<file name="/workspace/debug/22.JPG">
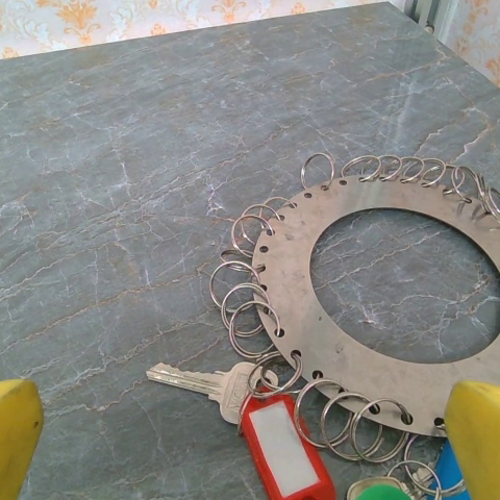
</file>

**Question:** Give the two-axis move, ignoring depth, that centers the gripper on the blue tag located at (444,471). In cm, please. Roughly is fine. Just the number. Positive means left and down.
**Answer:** [-7, +6]

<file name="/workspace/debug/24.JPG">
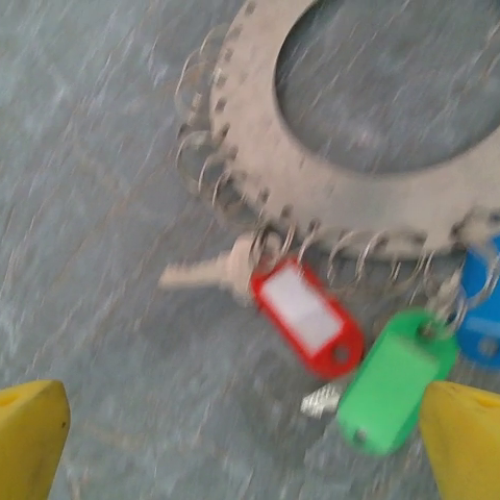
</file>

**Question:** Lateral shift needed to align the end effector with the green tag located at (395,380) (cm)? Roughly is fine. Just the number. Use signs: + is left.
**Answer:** -5

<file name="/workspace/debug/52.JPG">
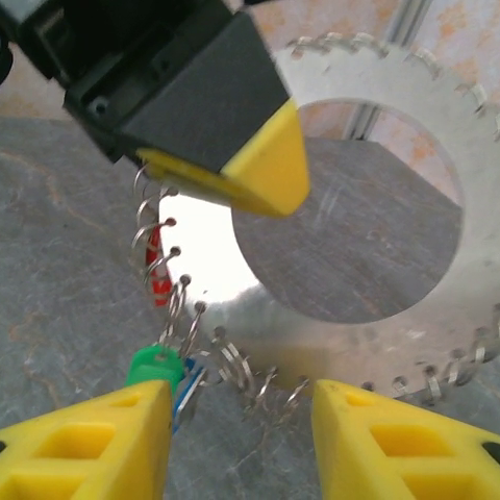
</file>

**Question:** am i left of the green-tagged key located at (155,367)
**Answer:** No

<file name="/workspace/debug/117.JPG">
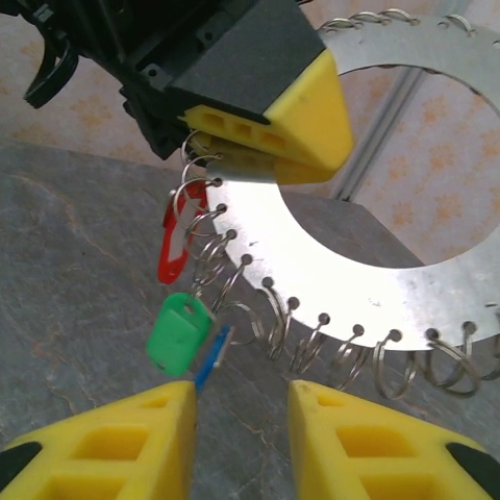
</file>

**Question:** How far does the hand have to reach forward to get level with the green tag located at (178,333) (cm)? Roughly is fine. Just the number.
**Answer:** 5

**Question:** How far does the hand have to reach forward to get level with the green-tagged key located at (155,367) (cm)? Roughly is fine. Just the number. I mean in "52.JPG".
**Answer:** 4

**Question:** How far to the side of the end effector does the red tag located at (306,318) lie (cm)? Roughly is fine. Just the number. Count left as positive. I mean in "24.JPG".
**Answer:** -2

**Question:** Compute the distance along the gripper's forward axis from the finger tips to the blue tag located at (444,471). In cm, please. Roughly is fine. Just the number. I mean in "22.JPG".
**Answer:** 2

